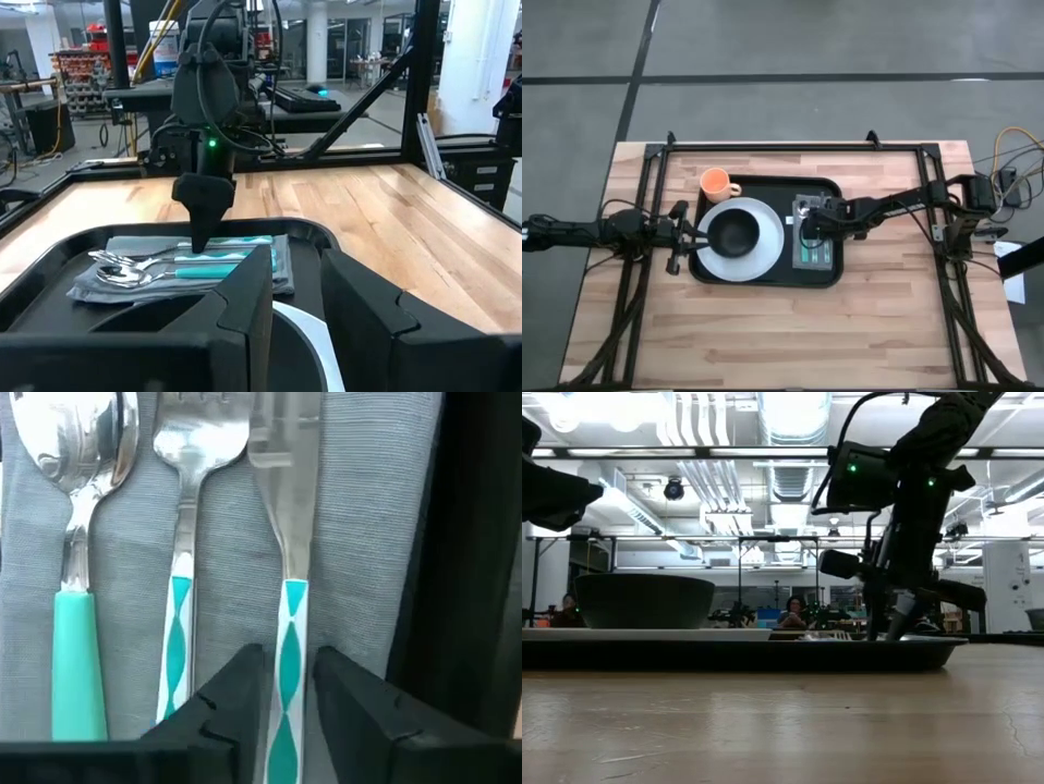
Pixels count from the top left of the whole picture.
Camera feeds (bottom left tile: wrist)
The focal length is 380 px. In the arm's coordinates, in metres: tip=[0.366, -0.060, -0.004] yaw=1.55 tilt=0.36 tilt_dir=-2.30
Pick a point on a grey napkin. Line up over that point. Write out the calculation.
Grey napkin: at (356, 545)
Going straight down, the gripper lands at: (296, 665)
Gap right in the picture ≈ 0.015 m
Gap up in the picture ≈ 0.034 m
Picture right, in the arm's axes = (cos(yaw), sin(yaw)) = (cos(1.55), sin(1.55)) = (0.021, 1.000)
Picture up, in the arm's axes = (-sin(yaw), cos(yaw)) = (-1.000, 0.021)
Move = gap right × picture right + gap up × picture up = 0.015 × (0.021, 1.000) + 0.034 × (-1.000, 0.021) = (-0.034, 0.016) m
New position = tip + move = (0.366, -0.060) + (-0.034, 0.016) = (0.332, -0.044) m
Length of the move = √((-0.034)² + 0.016²) = 0.038 m
Lined up to begin with (within 0.02 m)? 0.038 ≥ 0.02, so no
